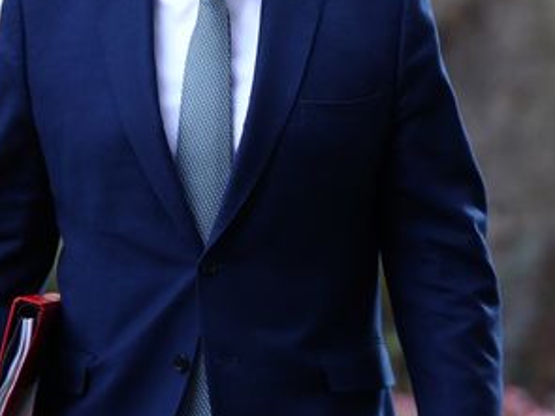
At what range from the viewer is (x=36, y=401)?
15.4 feet

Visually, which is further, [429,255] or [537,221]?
[537,221]

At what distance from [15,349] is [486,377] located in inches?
28.9

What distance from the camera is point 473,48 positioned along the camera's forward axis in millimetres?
19005

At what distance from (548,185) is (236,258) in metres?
14.5

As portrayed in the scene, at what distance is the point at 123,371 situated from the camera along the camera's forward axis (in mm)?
4586

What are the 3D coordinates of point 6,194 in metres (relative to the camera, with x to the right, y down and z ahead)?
(-0.43, -0.02, 4.72)

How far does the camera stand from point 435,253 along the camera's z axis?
463 cm

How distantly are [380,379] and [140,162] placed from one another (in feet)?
1.71

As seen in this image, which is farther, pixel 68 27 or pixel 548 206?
pixel 548 206

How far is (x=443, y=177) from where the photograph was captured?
465cm

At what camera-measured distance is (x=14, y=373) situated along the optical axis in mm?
4584

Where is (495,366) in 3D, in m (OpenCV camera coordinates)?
(0.34, 0.25, 4.65)

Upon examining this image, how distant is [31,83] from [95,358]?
0.46m

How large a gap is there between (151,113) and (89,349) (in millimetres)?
390

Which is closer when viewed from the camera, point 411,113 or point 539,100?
point 411,113

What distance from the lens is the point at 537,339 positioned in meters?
18.8

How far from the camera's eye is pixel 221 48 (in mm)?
4650

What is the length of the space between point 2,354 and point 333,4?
77 cm

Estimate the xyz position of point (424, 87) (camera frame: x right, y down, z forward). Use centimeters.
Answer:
(23, -19, 468)

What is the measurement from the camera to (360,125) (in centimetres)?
463
